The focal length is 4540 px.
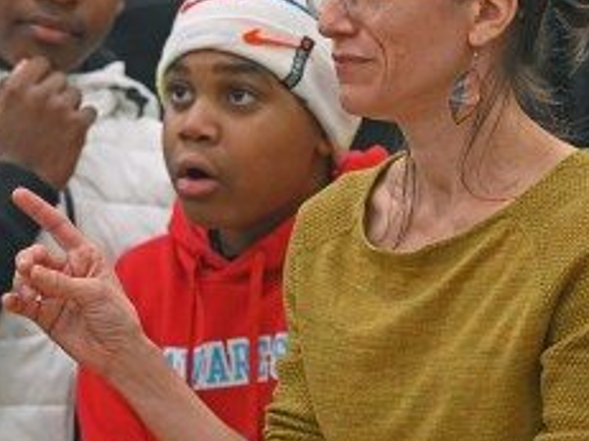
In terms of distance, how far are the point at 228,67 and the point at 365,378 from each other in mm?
650

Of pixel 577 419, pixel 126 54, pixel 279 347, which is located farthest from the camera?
pixel 126 54

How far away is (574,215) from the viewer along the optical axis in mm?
3860

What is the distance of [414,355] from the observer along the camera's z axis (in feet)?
12.8

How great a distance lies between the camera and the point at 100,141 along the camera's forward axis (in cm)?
509

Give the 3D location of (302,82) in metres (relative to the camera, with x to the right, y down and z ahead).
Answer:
(0.01, -0.14, 4.51)

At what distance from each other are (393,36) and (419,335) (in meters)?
0.27

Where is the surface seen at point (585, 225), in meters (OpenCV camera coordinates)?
(0.25, 0.00, 3.84)

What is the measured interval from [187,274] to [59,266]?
1.94 ft

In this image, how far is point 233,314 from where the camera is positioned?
177 inches

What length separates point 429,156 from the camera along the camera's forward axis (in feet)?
13.3

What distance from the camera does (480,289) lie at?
3.89 metres

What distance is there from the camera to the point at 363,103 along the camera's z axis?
13.1ft

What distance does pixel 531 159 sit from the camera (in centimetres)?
399

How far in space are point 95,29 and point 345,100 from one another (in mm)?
1080

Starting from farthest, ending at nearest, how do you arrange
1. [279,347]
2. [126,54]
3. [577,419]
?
1. [126,54]
2. [279,347]
3. [577,419]

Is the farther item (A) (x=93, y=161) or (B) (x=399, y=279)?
(A) (x=93, y=161)

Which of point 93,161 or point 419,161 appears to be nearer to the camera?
point 419,161

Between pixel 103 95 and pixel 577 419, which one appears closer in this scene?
pixel 577 419

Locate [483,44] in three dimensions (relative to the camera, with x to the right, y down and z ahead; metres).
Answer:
(0.17, -0.16, 4.00)

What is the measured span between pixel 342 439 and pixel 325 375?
6 centimetres

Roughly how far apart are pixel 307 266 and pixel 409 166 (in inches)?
5.1

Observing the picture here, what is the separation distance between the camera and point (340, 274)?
4.08 metres
